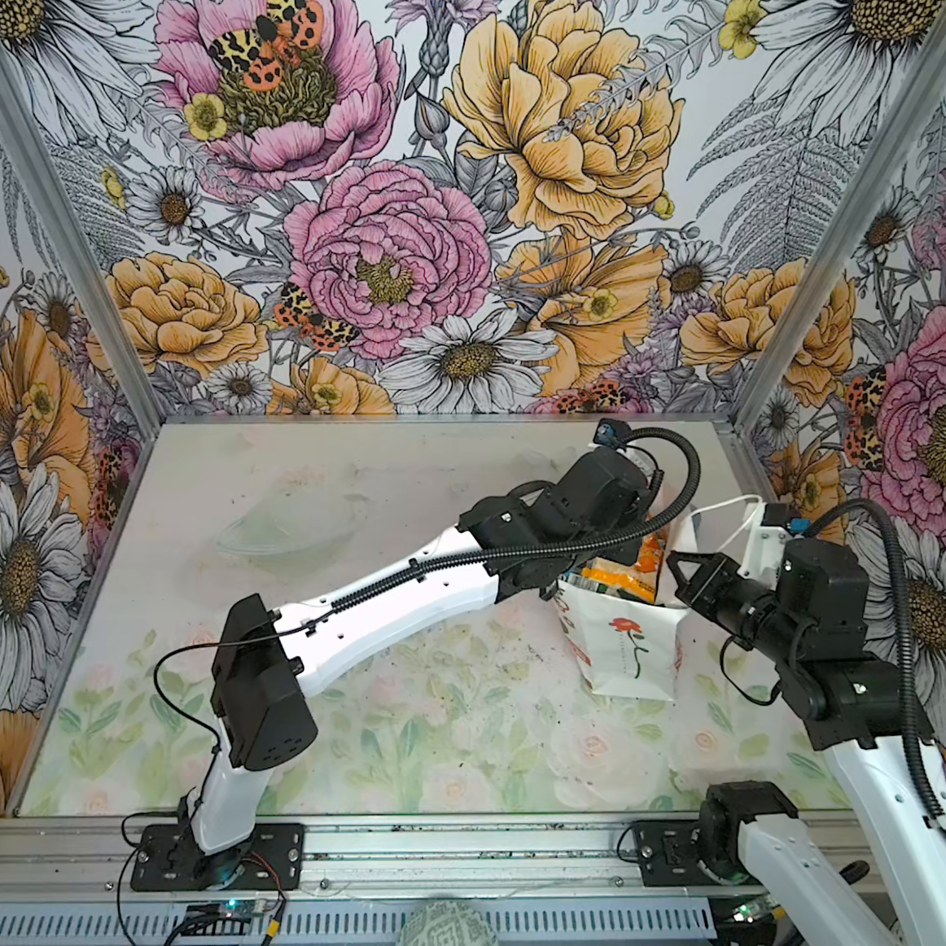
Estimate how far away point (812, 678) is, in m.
0.516
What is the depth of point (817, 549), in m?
0.556
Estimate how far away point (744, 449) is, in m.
1.261
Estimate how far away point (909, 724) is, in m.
0.452
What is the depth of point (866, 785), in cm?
47.0
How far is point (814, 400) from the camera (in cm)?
106.5
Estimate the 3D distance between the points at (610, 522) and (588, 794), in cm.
44.9
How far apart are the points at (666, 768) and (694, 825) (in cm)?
7.3
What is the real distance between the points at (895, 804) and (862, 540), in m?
0.621
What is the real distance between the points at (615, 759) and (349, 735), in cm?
36.0
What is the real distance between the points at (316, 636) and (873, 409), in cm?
91.6
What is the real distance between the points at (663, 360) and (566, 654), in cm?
60.1
